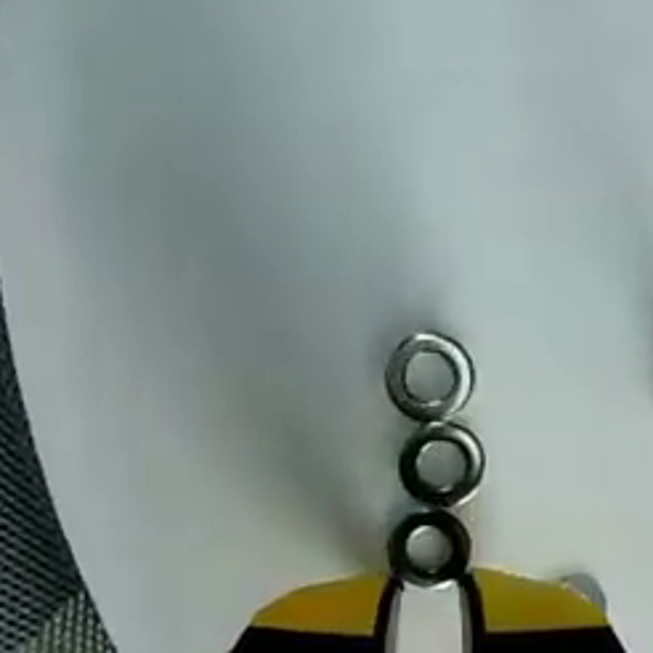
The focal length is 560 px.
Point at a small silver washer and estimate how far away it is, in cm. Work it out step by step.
Position in the image: (420, 346)
Endpoints: (386, 376), (473, 376)
Span in pixels = 473 − 386 = 87 px
True span ≈ 1.8 cm
Depth = focal length × true span / span in pixels = 560 × 1.8 / 87 = 11.6 cm
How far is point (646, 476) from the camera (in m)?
0.12
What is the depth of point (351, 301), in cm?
11.9
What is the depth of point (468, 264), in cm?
12.0
